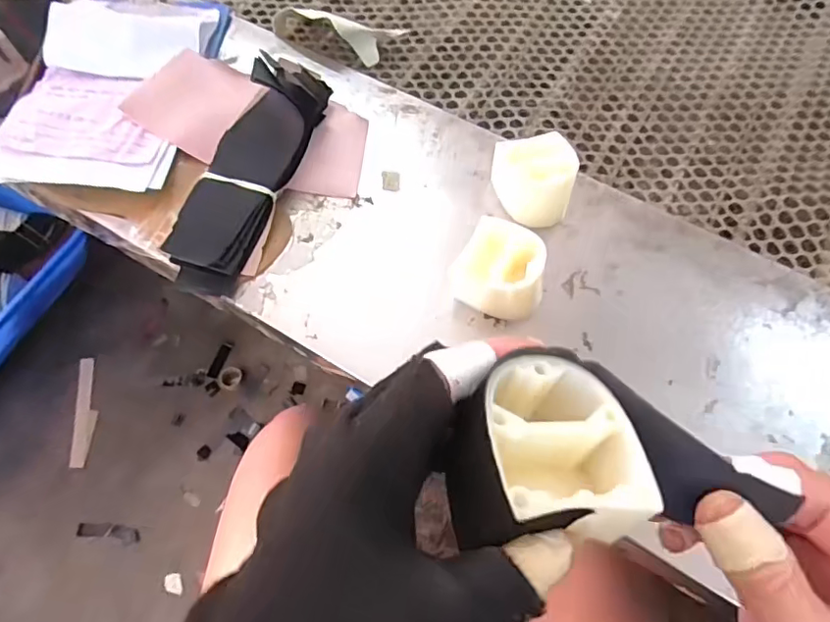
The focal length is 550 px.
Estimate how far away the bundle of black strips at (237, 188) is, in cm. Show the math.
Opposite edges: (303, 67), (192, 290)
True size ≈ 18.0 cm
Size in the image = √((303 - 192)² + (290 - 67)²) = 249 px
Depth = focal length · true size / size in the image = 550 · 18.0 / 249 = 39.8 cm
